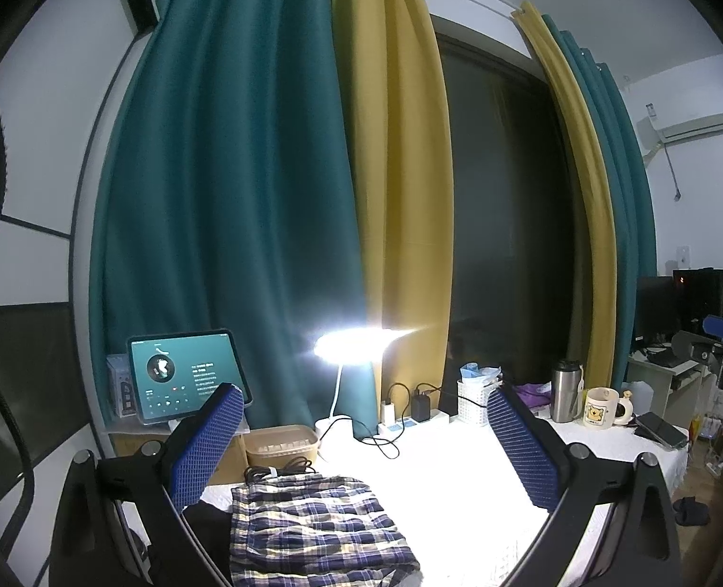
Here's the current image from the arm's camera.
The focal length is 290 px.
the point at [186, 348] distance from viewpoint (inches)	20.0
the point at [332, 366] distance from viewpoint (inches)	24.2
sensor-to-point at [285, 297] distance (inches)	23.7
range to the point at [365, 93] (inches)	21.6
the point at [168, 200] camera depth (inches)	20.9
